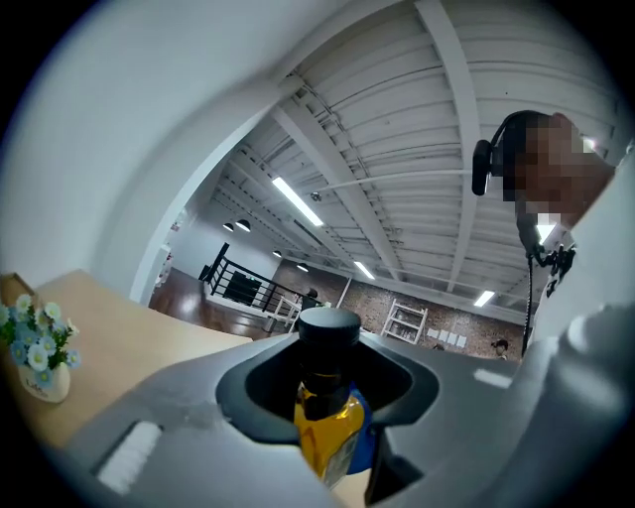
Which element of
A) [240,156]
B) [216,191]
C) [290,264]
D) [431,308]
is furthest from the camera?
[290,264]

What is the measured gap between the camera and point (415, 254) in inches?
130.75

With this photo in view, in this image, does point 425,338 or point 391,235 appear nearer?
point 391,235

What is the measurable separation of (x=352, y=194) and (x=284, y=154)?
1392 mm

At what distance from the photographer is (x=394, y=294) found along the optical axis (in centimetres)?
469.7

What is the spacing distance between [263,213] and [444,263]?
5522 mm

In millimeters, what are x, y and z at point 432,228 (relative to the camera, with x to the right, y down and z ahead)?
(1987, -509, 2294)

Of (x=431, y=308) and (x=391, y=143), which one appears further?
(x=431, y=308)

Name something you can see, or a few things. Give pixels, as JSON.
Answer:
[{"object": "yellow bottle", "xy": [322, 422]}]

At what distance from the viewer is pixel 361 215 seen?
2.430m

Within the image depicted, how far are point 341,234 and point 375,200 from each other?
1824mm

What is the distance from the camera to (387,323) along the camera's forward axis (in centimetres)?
419.0

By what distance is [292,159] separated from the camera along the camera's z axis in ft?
7.565

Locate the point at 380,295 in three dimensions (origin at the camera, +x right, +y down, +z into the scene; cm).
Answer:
(207.7, 133.5, 493.5)

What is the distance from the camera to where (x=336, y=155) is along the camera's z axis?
1.800m

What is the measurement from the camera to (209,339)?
0.566m

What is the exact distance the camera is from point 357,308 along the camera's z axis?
16.802 feet

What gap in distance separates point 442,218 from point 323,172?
6.503ft
